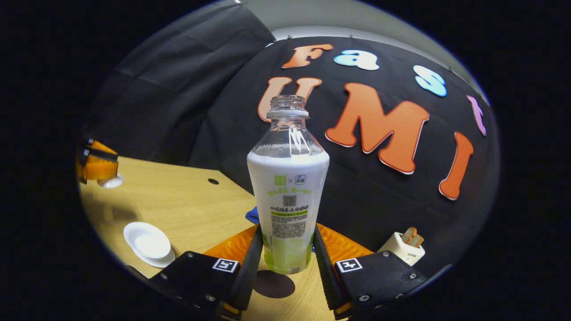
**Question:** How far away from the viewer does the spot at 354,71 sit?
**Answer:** 31.9 centimeters

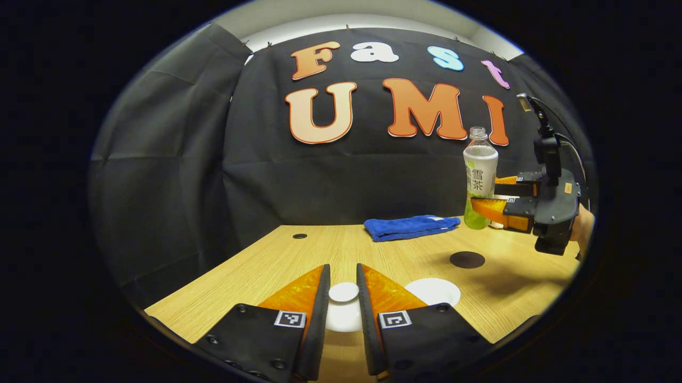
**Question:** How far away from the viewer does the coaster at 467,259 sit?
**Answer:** 29.6 centimeters

